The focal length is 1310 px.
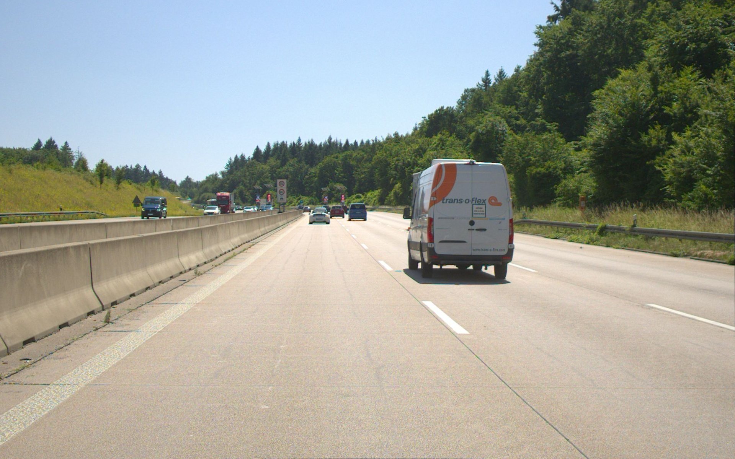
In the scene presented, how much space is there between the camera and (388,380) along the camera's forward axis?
12394 mm

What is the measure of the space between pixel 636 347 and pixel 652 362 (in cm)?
159

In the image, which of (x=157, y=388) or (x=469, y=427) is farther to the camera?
(x=157, y=388)

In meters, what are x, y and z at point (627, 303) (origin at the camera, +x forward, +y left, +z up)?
(23.28, -4.65, -1.38)

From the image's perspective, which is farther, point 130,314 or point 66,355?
point 130,314

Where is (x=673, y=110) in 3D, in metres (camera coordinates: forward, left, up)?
(74.30, -17.50, 6.45)

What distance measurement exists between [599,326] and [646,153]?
5860 cm

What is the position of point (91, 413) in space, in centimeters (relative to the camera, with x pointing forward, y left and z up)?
(1022, 213, -146)

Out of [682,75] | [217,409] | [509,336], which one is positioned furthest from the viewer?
[682,75]

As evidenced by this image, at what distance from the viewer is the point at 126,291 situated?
835 inches

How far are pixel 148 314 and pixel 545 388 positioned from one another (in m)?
9.18

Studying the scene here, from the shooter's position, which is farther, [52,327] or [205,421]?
[52,327]

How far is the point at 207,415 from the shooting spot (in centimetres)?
1014

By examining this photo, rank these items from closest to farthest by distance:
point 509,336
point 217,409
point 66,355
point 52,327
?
point 217,409, point 66,355, point 52,327, point 509,336

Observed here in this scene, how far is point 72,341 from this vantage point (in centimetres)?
1560

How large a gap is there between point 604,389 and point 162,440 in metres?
4.66

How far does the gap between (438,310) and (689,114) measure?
54.9 m

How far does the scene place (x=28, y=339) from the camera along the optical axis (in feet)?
46.4

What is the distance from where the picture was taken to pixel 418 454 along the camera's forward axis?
8.61 m

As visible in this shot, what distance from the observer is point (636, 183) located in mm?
73778

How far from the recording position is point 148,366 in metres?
13.4

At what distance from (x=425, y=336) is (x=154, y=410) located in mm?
6831

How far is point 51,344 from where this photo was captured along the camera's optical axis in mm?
15096
